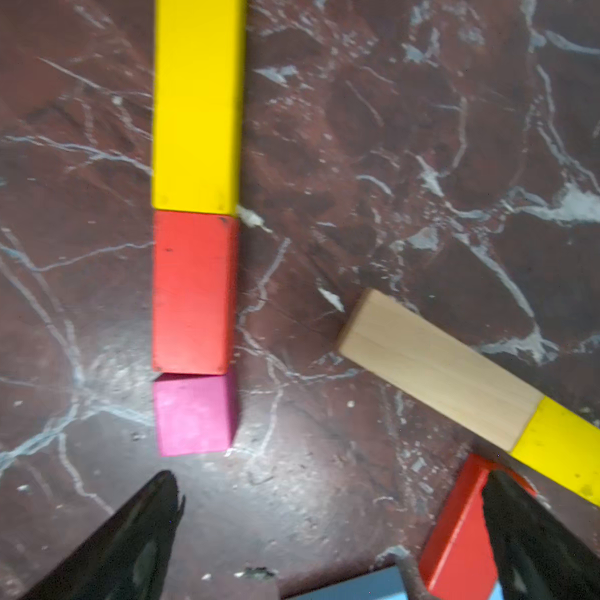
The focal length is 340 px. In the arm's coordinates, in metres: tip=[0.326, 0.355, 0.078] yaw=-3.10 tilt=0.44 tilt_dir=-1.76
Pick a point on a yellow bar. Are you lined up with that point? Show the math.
Yellow bar: at (562, 446)
Spot straight below the gripper: (316, 405)
Gap right in the picture ≈ 0.110 m
Gap up in the picture ≈ -0.016 m
Picture right, in the arm's axes = (cos(yaw), sin(yaw)) = (cos(-3.10), sin(-3.10)) = (-0.999, -0.042)
Picture up, in the arm's axes = (-sin(yaw), cos(yaw)) = (0.042, -0.999)
Move = gap right · picture right + gap up · picture up = 0.110 · (-0.999, -0.042) + (-0.016) · (0.042, -0.999) = (-0.111, 0.011) m
New position = tip + move = (0.326, 0.355) + (-0.111, 0.011) = (0.215, 0.366) m
Distance to move = √((-0.111)² + 0.011²) = 0.112 m
Lined up (within 0.02 m)? 0.112 ≥ 0.02, so no
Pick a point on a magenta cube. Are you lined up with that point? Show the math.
Magenta cube: at (195, 401)
Spot straight below the gripper: (316, 405)
Gap right in the picture ≈ -0.052 m
Gap up in the picture ≈ 0.008 m
Picture right, in the arm's axes = (cos(yaw), sin(yaw)) = (cos(-3.10), sin(-3.10)) = (-0.999, -0.042)
Picture up, in the arm's axes = (-sin(yaw), cos(yaw)) = (0.042, -0.999)
Move = gap right · picture right + gap up · picture up = -0.052 · (-0.999, -0.042) + 0.008 · (0.042, -0.999) = (0.052, -0.006) m
New position = tip + move = (0.326, 0.355) + (0.052, -0.006) = (0.378, 0.349) m
Distance to move = √(0.052² + (-0.006)²) = 0.052 m
Lined up (within 0.02 m)? 0.052 ≥ 0.02, so no
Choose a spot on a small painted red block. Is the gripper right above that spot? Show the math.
Small painted red block: at (195, 251)
Spot straight below the gripper: (316, 405)
Gap right in the picture ≈ -0.050 m
Gap up in the picture ≈ 0.064 m
Picture right, in the arm's axes = (cos(yaw), sin(yaw)) = (cos(-3.10), sin(-3.10)) = (-0.999, -0.042)
Picture up, in the arm's axes = (-sin(yaw), cos(yaw)) = (0.042, -0.999)
Move = gap right · picture right + gap up · picture up = -0.050 · (-0.999, -0.042) + 0.064 · (0.042, -0.999) = (0.053, -0.062) m
New position = tip + move = (0.326, 0.355) + (0.053, -0.062) = (0.379, 0.293) m
Distance to move = √(0.053² + (-0.062)²) = 0.082 m
Lined up (within 0.02 m)? 0.082 ≥ 0.02, so no
